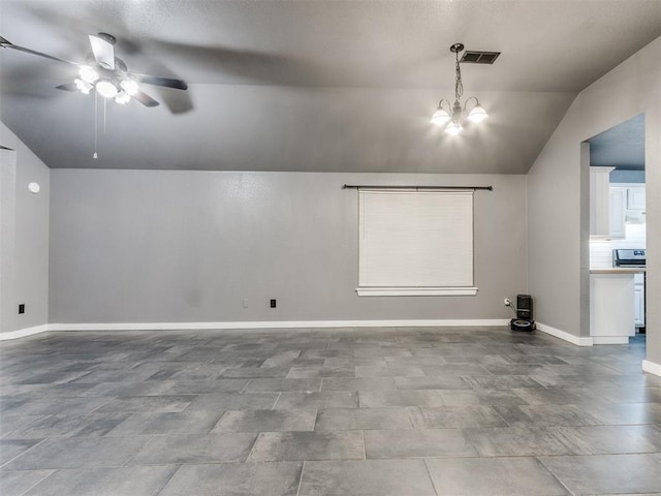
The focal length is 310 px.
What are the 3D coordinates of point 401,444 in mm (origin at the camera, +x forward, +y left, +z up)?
(1820, -415, -1155)

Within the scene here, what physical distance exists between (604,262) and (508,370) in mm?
3154

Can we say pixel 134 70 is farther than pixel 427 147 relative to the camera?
No

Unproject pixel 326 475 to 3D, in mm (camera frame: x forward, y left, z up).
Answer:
(1569, 18, -1152)

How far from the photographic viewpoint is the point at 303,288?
15.6 ft

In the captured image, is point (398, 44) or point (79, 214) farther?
point (79, 214)

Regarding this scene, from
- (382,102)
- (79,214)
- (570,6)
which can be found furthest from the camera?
(79,214)

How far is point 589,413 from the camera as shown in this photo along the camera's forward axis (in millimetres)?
2156

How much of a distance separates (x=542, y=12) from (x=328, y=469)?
3.62m

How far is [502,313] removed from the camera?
483cm

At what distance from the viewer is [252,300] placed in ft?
15.6

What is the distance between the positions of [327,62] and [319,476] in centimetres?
345

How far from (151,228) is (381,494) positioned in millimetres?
4627

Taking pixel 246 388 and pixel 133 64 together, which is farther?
pixel 133 64

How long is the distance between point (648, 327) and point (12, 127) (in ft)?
25.0

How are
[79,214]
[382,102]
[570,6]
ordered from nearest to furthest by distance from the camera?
[570,6] → [382,102] → [79,214]

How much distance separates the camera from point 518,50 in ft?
9.71

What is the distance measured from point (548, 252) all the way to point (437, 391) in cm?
303

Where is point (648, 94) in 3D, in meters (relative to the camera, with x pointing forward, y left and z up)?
(2.93, -3.00, 1.45)

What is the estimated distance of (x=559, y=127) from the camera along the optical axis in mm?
4145

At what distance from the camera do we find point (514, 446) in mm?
1794

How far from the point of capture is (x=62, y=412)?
2.21m

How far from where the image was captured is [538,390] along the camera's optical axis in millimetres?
2531
